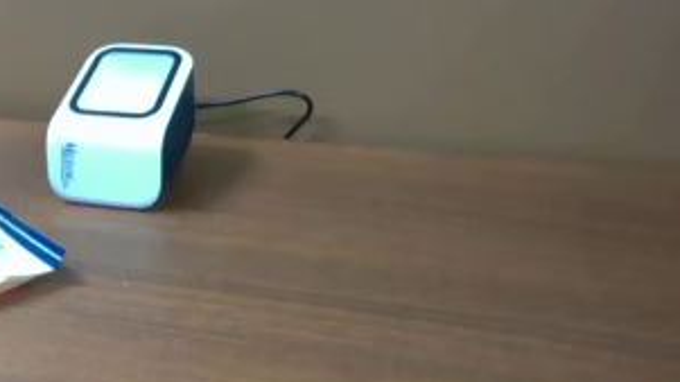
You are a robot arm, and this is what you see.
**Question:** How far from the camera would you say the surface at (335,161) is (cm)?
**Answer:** ~59.5 cm

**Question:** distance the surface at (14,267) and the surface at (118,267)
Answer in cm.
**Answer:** ~6.4 cm

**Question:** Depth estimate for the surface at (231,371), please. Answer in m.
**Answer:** ~0.372 m

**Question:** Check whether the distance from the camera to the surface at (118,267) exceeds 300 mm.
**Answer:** Yes

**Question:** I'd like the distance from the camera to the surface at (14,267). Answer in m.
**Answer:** ~0.413 m

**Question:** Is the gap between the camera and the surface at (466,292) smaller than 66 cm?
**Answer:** Yes

